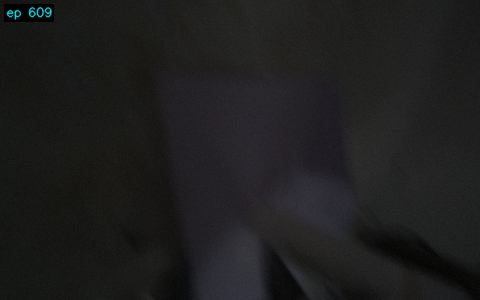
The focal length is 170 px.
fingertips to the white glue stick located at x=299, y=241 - 38 millimeters
